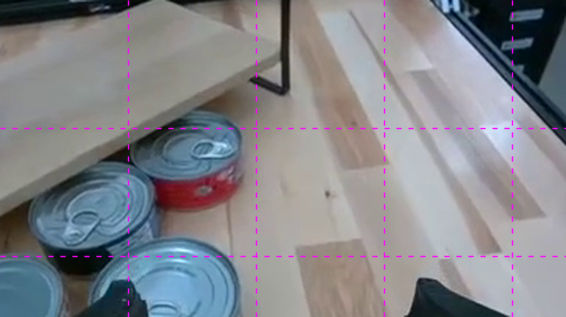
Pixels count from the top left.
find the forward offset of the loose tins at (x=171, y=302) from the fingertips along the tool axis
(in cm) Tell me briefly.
About 15.8 cm.
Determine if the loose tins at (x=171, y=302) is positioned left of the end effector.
Yes.
